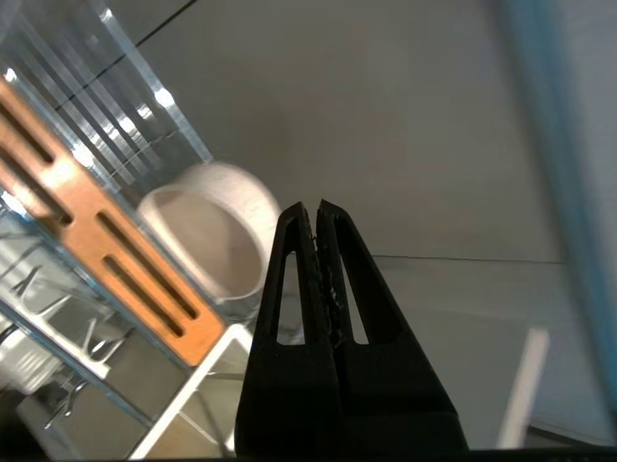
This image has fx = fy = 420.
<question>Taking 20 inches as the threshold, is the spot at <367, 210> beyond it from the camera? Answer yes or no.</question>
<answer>No</answer>
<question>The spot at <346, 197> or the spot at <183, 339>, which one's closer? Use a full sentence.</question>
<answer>Of the spot at <346, 197> and the spot at <183, 339>, the one nearer the lens is the spot at <183, 339>.</answer>
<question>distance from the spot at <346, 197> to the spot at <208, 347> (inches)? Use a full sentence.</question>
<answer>A string stretched from the spot at <346, 197> to the spot at <208, 347> would measure 7.2 inches.</answer>
